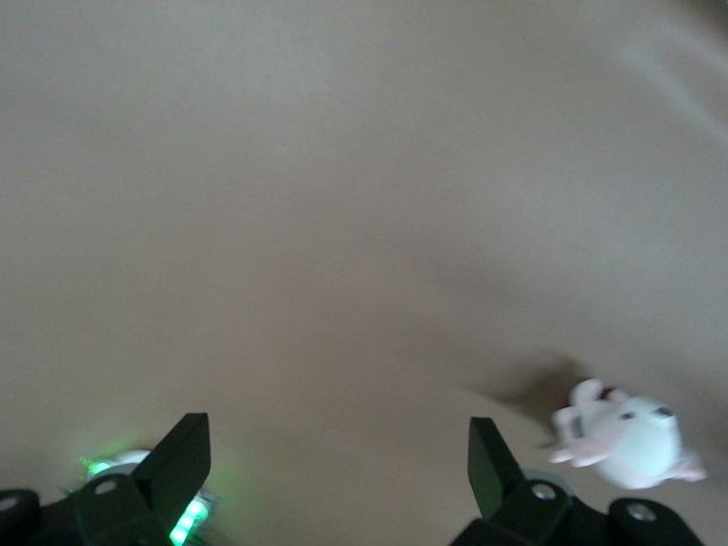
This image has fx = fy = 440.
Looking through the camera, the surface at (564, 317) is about 24.4 inches away.
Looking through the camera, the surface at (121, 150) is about 21.9 inches away.
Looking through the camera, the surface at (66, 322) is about 24.5 inches away.
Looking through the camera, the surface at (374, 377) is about 25.4 inches away.
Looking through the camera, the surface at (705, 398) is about 25.9 inches away.
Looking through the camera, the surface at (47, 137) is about 21.7 inches away.
